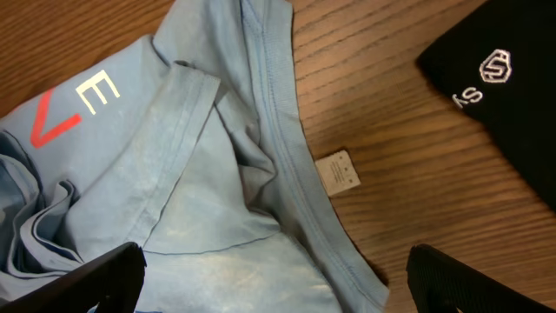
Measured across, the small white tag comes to 2.3 cm.
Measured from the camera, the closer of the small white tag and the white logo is the white logo.
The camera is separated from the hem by 20.4 cm.
